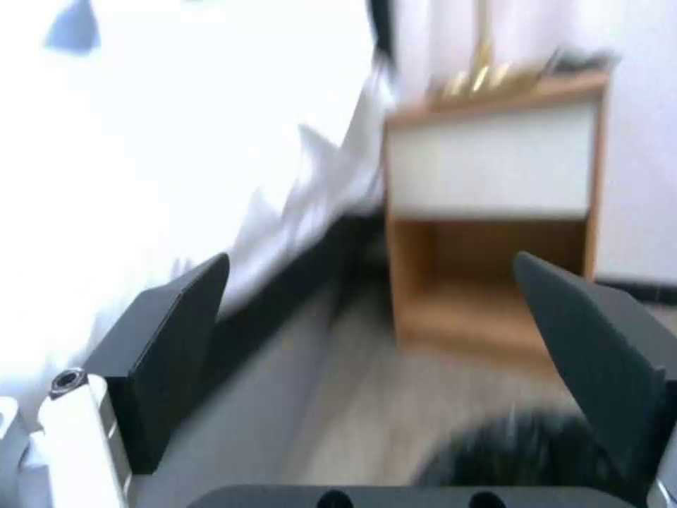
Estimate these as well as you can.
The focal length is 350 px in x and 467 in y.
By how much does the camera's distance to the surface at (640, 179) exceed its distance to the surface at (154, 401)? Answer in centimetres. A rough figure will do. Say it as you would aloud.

Sixty-nine centimetres.

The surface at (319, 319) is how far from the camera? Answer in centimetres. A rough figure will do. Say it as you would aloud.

Eighty-six centimetres.

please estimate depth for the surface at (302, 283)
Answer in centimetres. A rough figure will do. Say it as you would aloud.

Sixty-two centimetres.

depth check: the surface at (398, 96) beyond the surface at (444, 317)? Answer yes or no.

Yes.

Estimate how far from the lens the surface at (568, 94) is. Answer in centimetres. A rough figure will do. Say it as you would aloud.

Fifty-four centimetres.

